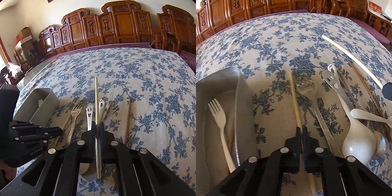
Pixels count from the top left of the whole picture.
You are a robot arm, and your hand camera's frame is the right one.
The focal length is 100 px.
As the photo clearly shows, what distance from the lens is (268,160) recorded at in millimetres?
65

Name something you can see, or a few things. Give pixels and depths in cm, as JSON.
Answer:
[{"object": "metal fork", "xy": [310, 94], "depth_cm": 15.8}, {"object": "brown chopstick", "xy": [372, 96], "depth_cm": 15.2}, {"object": "white plastic fork", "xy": [219, 114], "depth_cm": 13.3}, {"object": "pale chopstick", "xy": [295, 98], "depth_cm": 15.6}, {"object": "white ladle spoon", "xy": [358, 137], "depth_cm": 10.0}, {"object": "smiley-face metal spoon", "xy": [332, 79], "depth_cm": 14.5}]

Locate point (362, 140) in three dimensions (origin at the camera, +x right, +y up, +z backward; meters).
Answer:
(0.083, -0.050, -0.095)

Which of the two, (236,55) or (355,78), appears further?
(236,55)

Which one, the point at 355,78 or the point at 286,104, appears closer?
the point at 286,104

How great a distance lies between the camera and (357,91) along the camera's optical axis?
0.522 ft

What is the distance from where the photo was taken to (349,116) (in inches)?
4.97

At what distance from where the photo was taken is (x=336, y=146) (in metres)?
0.117

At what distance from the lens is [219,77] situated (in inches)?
5.17

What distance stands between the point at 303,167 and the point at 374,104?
0.541 feet

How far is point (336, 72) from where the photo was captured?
0.537 feet

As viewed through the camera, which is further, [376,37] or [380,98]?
[376,37]

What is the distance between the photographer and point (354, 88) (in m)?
0.163

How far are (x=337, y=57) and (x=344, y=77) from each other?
0.201 ft

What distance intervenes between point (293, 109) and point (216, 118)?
0.131 meters

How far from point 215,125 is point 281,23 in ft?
1.314

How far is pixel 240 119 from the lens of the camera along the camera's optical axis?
95 millimetres

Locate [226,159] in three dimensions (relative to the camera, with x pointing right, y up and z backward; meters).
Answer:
(-0.097, -0.083, -0.100)
